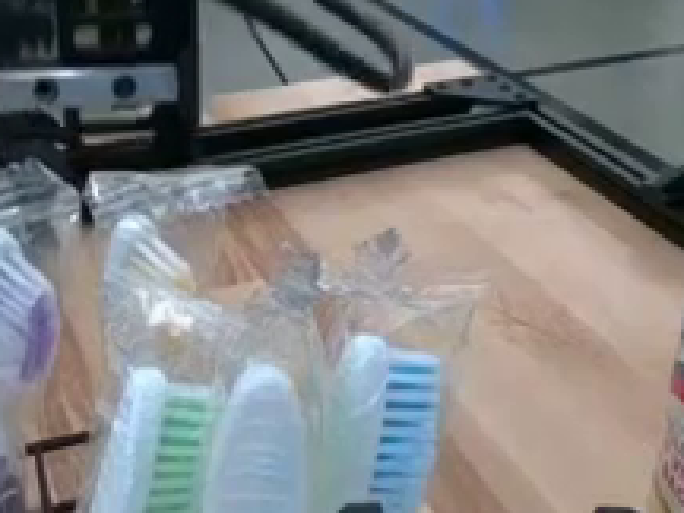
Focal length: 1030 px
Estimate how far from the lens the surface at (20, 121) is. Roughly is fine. Somewhere near 28 cm.
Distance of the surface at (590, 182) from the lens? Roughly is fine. Depth: 66 cm.
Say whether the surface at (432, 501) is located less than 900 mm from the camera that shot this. yes
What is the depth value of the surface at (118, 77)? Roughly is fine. Maybe 28 cm.
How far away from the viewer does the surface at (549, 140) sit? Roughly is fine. Approximately 70 cm.
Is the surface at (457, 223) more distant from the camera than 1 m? no
